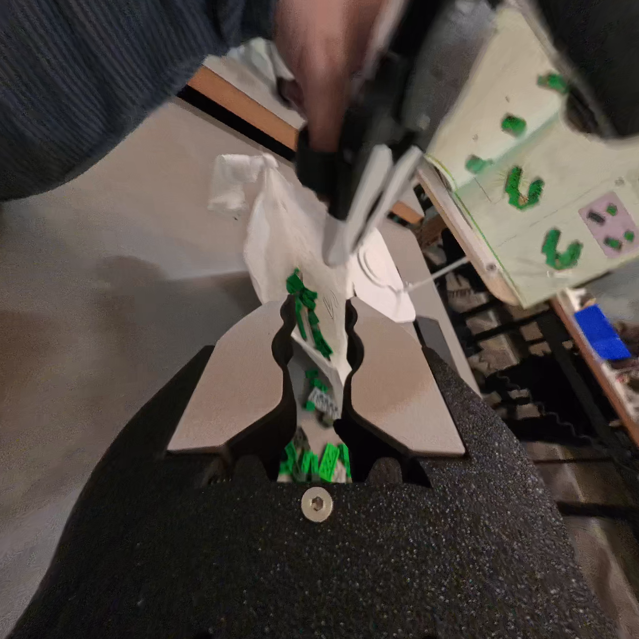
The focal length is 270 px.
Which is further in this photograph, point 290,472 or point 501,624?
point 290,472

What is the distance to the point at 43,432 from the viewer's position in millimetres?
160

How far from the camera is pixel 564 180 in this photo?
32.4cm

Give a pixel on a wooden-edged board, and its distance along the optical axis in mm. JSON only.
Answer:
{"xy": [467, 234], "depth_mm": 361}

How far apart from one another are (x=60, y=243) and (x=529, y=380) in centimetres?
190.8

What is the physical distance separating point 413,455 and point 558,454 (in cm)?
399.8

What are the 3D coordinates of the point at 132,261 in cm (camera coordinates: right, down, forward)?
(-16.2, -5.1, 23.3)

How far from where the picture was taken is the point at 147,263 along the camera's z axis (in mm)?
241

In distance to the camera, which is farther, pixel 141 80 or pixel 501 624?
pixel 141 80

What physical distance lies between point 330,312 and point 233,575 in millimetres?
151

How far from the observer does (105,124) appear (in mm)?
136

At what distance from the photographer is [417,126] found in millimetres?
134

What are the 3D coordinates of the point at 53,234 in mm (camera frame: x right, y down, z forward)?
(-203, -65, 204)

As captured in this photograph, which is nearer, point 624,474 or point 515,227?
point 515,227

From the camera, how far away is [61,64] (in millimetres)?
111

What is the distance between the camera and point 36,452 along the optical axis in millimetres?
155

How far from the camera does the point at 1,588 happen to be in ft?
0.429

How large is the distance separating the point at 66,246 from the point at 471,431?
0.932ft
